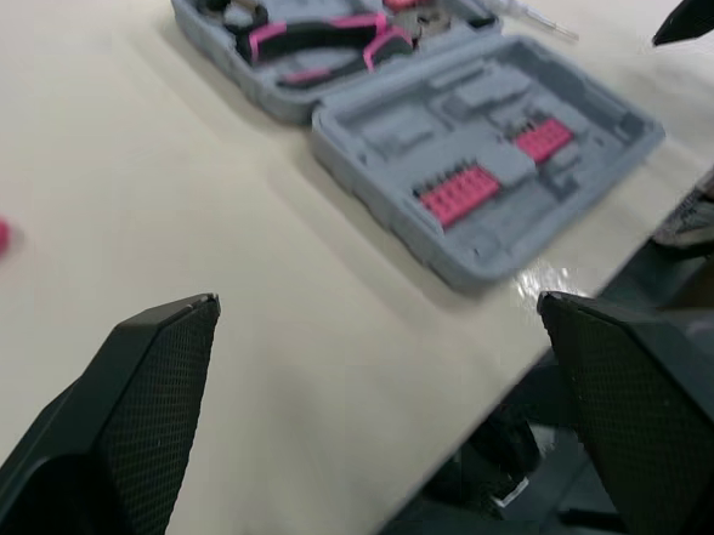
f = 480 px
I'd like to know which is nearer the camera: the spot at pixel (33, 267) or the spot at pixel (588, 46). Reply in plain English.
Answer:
The spot at pixel (33, 267) is the nearer one.
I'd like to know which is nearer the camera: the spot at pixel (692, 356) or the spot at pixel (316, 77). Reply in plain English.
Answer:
The spot at pixel (692, 356) is the nearer one.
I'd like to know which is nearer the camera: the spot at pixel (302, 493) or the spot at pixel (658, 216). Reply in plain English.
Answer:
The spot at pixel (302, 493) is the nearer one.
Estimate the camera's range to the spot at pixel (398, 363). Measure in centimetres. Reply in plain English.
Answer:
About 17.9 cm.
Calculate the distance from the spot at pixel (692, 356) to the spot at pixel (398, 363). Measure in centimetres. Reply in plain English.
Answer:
Around 11.7 cm.
